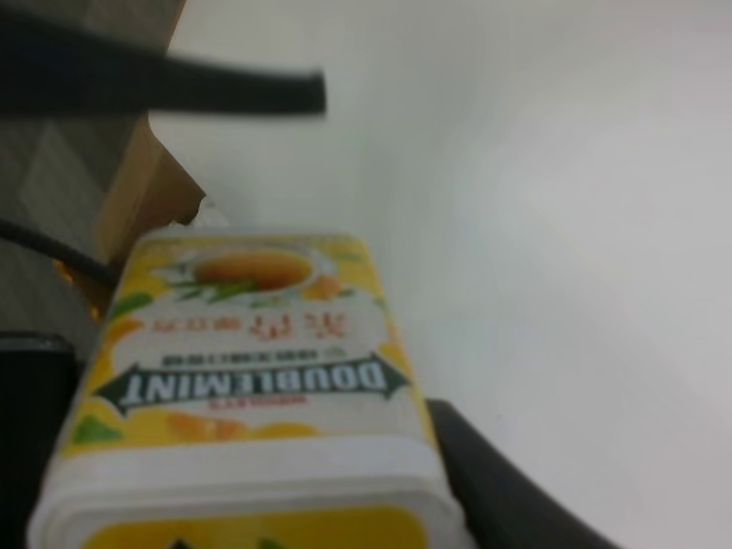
What distance is the spot at pixel (519, 246) from the camera at?
about 390 millimeters
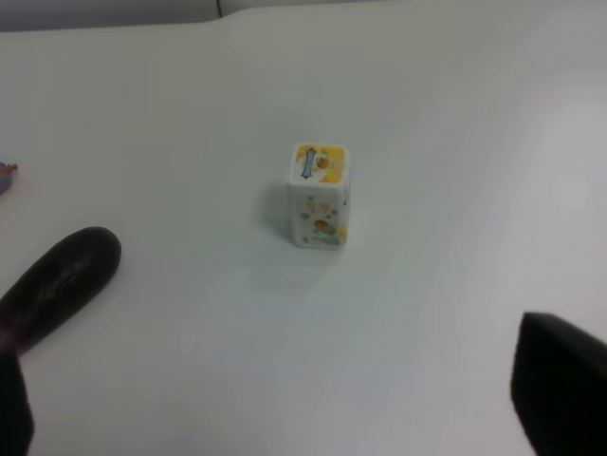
What distance is the carton at pixel (320, 195) from the camera at?
about 383 millimeters
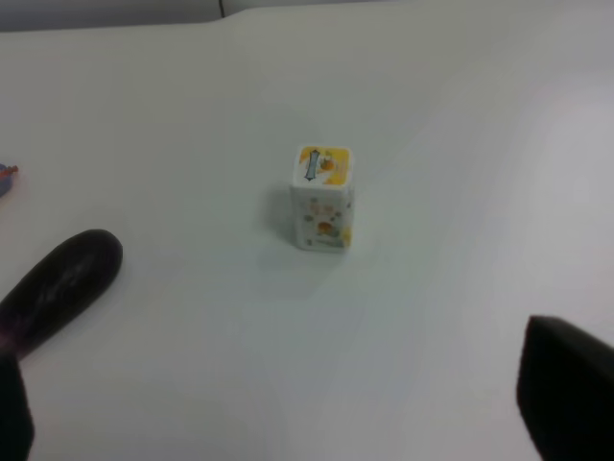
What distance is the spot at pixel (5, 272) from the camera at?
about 445 millimeters
